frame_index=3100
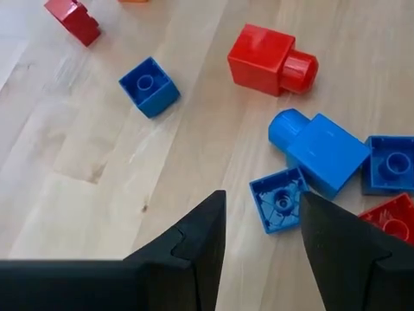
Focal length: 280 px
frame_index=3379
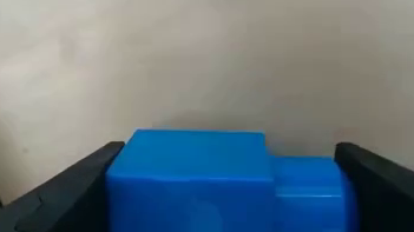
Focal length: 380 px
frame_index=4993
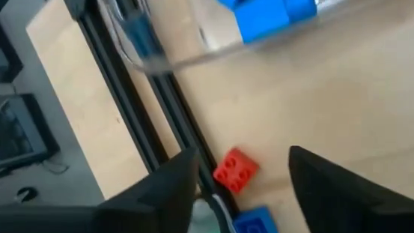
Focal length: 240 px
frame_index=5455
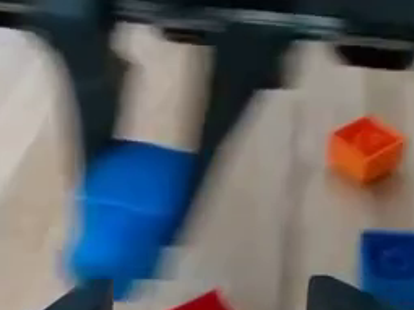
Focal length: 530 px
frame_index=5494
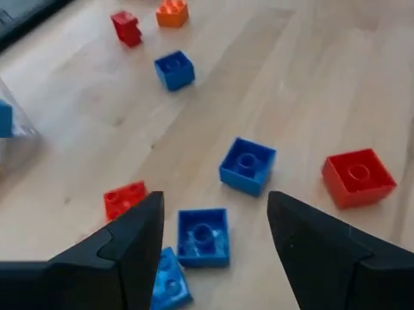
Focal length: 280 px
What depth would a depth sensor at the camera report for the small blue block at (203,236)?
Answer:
Roughly 7.1 inches.
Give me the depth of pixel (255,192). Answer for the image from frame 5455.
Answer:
Approximately 12.8 inches.
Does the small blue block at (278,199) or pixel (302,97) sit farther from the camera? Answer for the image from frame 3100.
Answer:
Pixel (302,97) is farther.
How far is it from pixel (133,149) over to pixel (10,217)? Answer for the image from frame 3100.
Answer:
About 4.3 inches, straight-line.
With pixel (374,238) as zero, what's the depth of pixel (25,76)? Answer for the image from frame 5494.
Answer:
Around 10.4 inches deeper.
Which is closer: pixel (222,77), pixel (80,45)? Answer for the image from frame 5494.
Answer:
Pixel (222,77) is closer to the camera.
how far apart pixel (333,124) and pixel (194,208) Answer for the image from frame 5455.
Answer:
Best guess: 8.1 inches.
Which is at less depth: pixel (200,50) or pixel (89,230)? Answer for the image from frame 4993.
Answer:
Pixel (89,230) is nearer the lens.
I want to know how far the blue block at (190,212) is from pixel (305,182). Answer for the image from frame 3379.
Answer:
Around 1.1 inches, point to point.
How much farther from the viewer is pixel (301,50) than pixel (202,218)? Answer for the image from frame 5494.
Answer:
4.9 inches.
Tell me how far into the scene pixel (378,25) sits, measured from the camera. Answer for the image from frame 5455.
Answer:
6.6 inches, roughly.
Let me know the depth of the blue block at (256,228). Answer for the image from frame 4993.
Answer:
Roughly 9.2 inches from the viewpoint.
